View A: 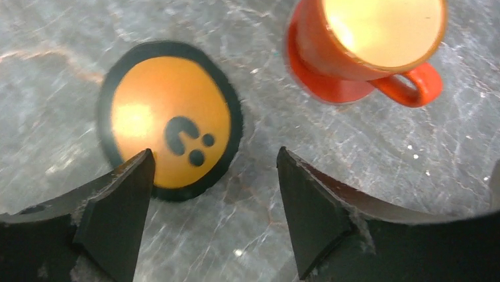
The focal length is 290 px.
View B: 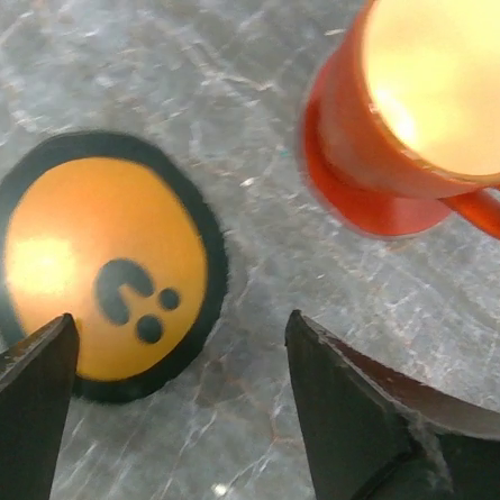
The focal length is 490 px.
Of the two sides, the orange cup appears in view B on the right.
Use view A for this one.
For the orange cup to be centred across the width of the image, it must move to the left.
